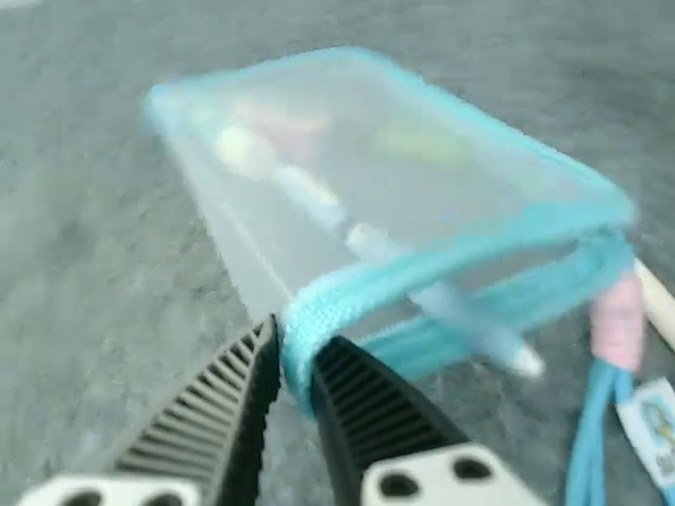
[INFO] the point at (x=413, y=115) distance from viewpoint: 22.3 centimetres
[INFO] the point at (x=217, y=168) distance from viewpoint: 21.6 centimetres
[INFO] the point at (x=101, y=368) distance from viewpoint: 19.6 centimetres
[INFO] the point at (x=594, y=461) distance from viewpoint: 16.0 centimetres
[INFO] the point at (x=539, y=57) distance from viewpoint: 25.9 centimetres
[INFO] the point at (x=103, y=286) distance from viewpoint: 21.5 centimetres
